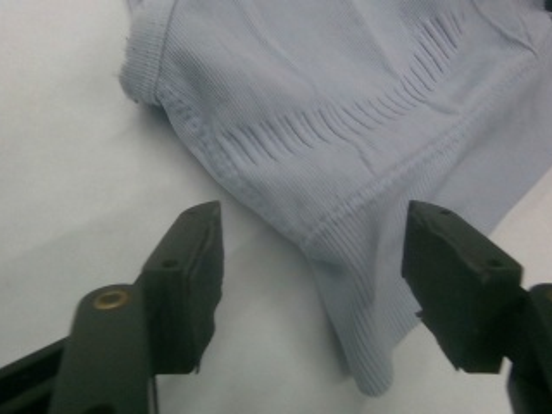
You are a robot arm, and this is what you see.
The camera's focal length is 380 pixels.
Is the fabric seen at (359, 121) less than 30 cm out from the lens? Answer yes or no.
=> Yes.
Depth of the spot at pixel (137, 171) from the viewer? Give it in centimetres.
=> 13.8
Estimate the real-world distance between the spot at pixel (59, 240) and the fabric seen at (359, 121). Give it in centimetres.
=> 10.7
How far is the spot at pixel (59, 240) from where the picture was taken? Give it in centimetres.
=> 12.2
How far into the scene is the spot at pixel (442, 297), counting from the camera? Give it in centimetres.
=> 7.9
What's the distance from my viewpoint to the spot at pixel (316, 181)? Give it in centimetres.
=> 11.4
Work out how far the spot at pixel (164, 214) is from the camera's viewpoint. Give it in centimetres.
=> 13.5
